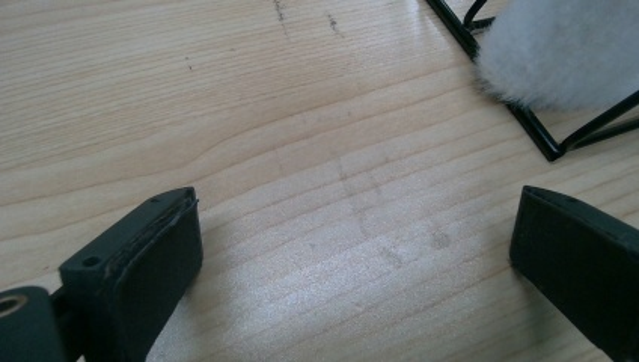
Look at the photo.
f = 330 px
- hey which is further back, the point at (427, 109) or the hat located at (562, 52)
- the point at (427, 109)
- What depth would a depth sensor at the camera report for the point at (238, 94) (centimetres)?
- ~13.0 cm
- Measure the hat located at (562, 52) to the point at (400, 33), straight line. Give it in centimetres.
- ~6.4 cm
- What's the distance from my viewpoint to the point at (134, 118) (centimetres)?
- ~12.6 cm
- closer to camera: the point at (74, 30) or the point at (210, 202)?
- the point at (210, 202)
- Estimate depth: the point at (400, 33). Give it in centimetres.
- ~14.3 cm
